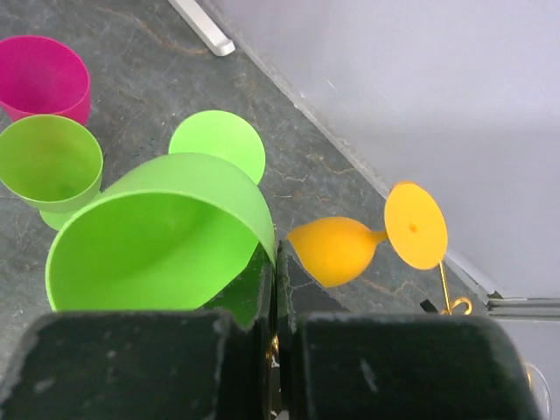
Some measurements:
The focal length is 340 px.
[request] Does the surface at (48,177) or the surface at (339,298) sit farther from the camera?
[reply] The surface at (339,298)
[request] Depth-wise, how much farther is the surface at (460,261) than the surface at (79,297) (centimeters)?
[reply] 58.1 centimetres
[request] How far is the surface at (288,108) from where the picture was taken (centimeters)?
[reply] 63.2 centimetres
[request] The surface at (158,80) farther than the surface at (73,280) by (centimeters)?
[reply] 41.6 centimetres
